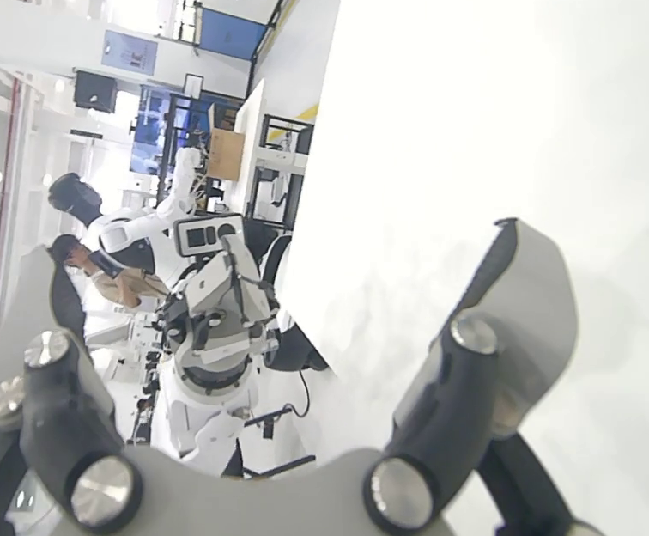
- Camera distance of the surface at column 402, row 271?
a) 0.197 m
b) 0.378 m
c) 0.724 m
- b
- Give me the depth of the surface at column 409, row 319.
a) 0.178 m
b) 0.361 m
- b
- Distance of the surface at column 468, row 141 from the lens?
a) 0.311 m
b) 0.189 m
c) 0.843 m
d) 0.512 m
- a
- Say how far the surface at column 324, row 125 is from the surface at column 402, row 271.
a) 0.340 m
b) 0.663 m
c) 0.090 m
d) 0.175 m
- a
